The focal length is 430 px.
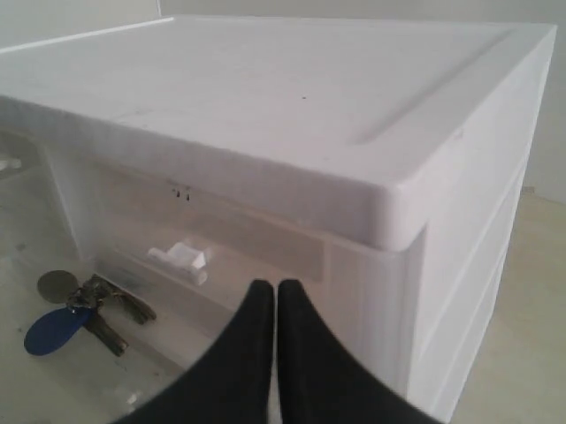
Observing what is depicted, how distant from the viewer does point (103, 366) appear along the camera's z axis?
0.33m

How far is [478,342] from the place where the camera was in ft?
1.09

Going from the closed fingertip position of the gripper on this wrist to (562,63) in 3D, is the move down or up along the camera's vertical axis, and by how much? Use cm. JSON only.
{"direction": "up", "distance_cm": 17.1}

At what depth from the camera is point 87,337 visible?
1.165 feet

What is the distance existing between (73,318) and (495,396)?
1.076 ft

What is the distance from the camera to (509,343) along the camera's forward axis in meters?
0.36

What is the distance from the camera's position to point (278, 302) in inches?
4.04

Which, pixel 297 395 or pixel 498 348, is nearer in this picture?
pixel 297 395

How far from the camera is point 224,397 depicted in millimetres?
65

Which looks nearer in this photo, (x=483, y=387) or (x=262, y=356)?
(x=262, y=356)

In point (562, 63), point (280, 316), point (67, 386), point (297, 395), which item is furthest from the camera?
point (562, 63)

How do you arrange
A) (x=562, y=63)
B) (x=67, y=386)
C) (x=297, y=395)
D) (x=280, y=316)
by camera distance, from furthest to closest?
(x=562, y=63) → (x=67, y=386) → (x=280, y=316) → (x=297, y=395)

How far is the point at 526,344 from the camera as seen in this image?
0.36m

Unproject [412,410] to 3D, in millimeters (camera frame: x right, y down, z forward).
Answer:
(19, 31, 62)

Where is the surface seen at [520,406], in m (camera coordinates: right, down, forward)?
(0.166, 0.147, 0.305)

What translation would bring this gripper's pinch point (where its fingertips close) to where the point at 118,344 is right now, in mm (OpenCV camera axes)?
(-126, 85, 221)

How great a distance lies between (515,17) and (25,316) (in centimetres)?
54.4

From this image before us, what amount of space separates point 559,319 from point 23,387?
432 millimetres

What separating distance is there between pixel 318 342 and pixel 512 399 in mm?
298

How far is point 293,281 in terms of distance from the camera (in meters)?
0.12

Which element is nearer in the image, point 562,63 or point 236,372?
point 236,372

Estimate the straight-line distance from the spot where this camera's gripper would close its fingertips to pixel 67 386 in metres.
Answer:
0.27

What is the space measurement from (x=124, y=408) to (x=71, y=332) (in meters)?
0.09

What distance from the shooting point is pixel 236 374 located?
7.2 cm

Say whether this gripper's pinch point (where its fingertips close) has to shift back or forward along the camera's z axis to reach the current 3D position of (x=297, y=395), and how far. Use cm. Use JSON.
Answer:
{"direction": "back", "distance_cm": 5.3}

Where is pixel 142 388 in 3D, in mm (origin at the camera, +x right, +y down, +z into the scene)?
(-99, 138, 313)

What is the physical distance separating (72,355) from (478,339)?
0.31 m
